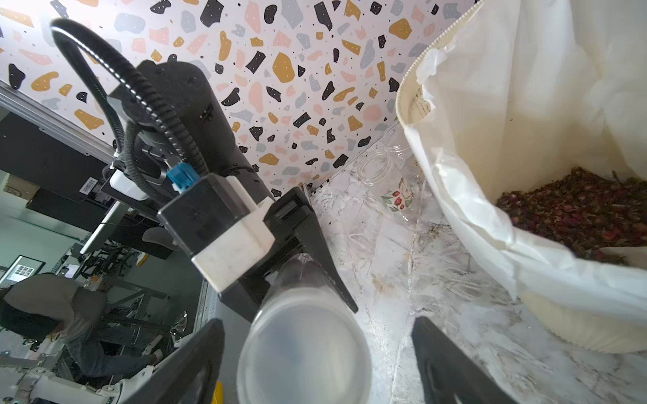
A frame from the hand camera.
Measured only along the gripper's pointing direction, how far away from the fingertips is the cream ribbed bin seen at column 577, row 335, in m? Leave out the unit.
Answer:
0.097
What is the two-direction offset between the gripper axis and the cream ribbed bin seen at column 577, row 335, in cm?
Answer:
right by 27.6, then down by 14.2
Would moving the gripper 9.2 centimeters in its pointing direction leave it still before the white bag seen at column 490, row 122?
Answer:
yes
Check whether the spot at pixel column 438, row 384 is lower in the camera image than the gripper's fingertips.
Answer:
yes
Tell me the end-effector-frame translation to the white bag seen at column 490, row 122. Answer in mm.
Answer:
right by 200, then up by 46, then forward by 216
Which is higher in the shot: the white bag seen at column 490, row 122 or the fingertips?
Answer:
the white bag seen at column 490, row 122
